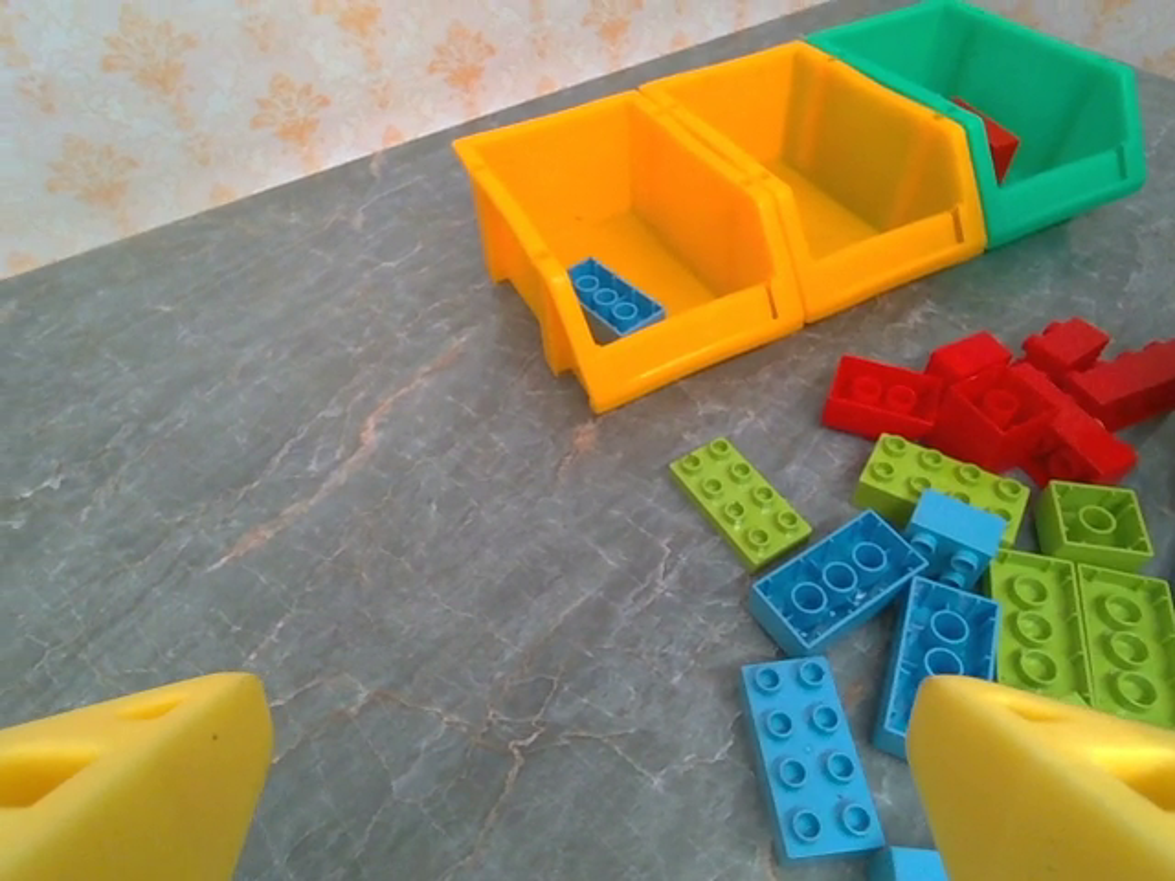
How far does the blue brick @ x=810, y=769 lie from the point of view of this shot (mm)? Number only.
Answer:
241
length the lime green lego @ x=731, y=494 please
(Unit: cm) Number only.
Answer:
6.2
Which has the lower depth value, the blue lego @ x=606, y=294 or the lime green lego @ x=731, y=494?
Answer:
lime green lego
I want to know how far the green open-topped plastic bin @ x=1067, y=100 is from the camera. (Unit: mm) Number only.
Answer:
435
